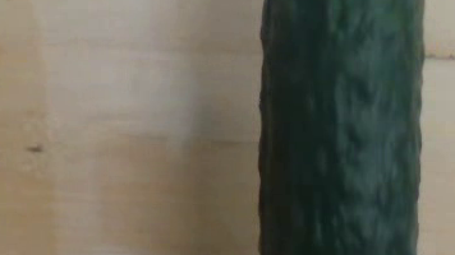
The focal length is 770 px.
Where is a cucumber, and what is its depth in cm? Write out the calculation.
Pixel: (341, 22)
Endpoints: (261, 189), (417, 195)
Size in pixels = sqrt((417 - 261)^2 + (195 - 189)^2) = 156 px
Physical size: about 3.0 cm
Depth = focal length * physical size / size in pixels = 770 * 3.0 / 156 = 14.8 cm
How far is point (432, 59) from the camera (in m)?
0.256
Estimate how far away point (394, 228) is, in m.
0.149
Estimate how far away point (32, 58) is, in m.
0.264
